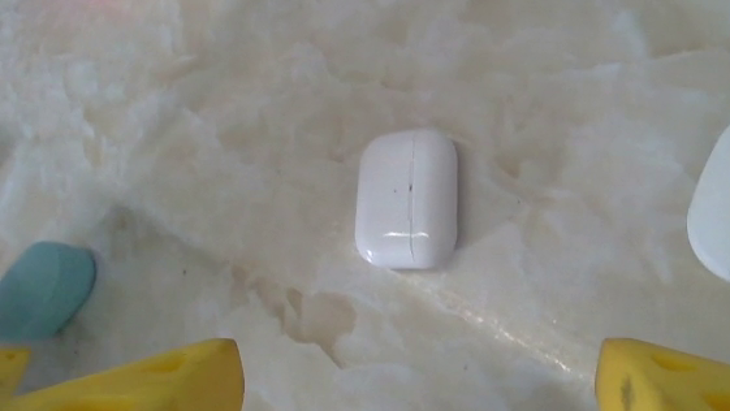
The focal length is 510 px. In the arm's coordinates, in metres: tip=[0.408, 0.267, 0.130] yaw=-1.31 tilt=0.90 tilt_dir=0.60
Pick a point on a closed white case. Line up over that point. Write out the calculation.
Closed white case: at (406, 198)
Going straight down, the gripper lands at: (536, 370)
Error right in the picture ≈ -0.042 m
Error up in the picture ≈ 0.066 m
Picture right, in the arm's axes = (cos(yaw), sin(yaw)) = (cos(-1.31), sin(-1.31)) = (0.258, -0.966)
Picture up, in the arm's axes = (-sin(yaw), cos(yaw)) = (0.966, 0.258)
Move = error right × picture right + error up × picture up = -0.042 × (0.258, -0.966) + 0.066 × (0.966, 0.258) = (0.053, 0.058) m
Target = tip + move = (0.408, 0.267) + (0.053, 0.058) = (0.461, 0.325) m
Length of the move = √(0.053² + 0.058²) = 0.079 m
Lined up already (within 0.02 m)? 0.079 ≥ 0.02, so no
